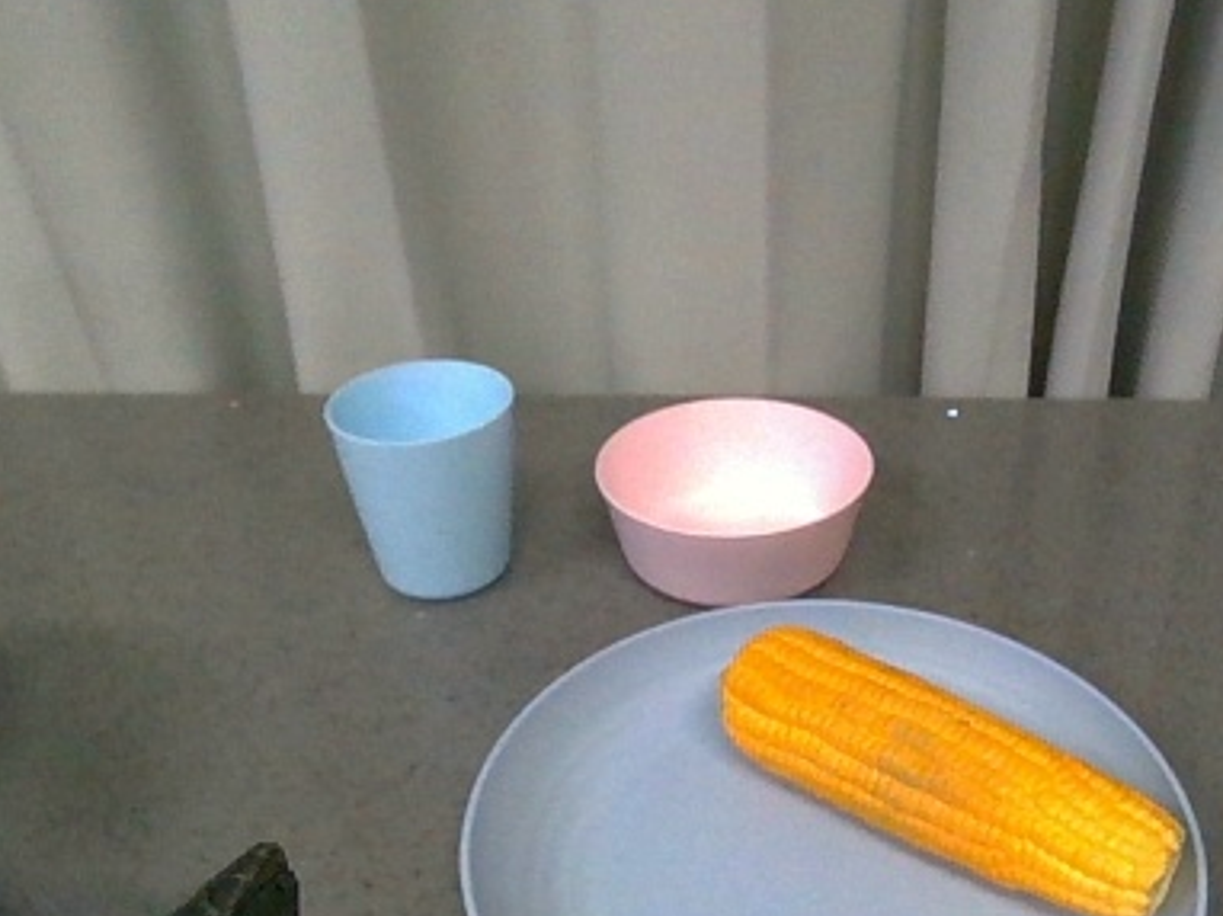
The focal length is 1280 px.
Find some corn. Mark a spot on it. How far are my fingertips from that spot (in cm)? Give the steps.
Where the fingertips would meet: at (814, 875), depth ≈ 10.0 cm
Corn: at (888, 747), depth ≈ 39.8 cm
Ahead = object depth − fingertip depth = 39.8 − 10.0 = 29.8 cm
Right of the fingertips ≈ 4.6 cm
Down from the fingertips ≈ 2.7 cm
Total distance = √(ahead² + right² + down²) = √(29.8² + 4.6² + 2.7²) = 30.3 cm
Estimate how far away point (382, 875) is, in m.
0.42
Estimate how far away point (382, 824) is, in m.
0.44
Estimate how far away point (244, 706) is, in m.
0.49
